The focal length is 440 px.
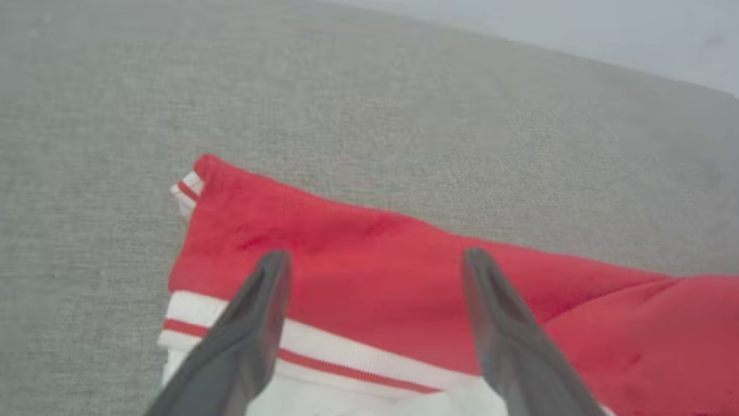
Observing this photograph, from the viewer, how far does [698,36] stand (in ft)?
2.277

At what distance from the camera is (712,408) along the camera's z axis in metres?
0.189

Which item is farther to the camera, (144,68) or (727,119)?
(727,119)

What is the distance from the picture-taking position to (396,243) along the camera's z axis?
199 mm

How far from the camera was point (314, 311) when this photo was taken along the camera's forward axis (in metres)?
0.174

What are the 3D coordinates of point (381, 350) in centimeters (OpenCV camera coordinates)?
(0.5, 5.7, 17.4)

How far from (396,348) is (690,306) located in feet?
0.508

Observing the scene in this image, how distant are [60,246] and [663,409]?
0.863 feet

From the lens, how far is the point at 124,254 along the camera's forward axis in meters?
0.179

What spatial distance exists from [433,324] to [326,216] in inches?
2.58

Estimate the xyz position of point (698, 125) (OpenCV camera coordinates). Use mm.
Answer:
(322, -82, 410)

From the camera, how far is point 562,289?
0.205 m

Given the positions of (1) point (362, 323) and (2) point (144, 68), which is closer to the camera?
(1) point (362, 323)

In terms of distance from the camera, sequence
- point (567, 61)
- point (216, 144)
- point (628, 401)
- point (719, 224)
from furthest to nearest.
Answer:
1. point (567, 61)
2. point (719, 224)
3. point (216, 144)
4. point (628, 401)

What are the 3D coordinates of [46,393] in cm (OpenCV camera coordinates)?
(-10.6, 6.1, 14.2)

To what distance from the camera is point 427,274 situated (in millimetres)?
190

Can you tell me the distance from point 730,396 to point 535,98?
0.246 m

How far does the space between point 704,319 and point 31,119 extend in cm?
34.8

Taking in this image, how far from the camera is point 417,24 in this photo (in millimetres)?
400

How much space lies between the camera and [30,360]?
0.146 meters

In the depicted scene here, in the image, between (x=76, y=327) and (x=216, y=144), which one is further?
(x=216, y=144)

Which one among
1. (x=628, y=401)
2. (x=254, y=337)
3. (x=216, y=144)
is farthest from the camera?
(x=216, y=144)

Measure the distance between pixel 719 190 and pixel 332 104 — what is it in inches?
12.31
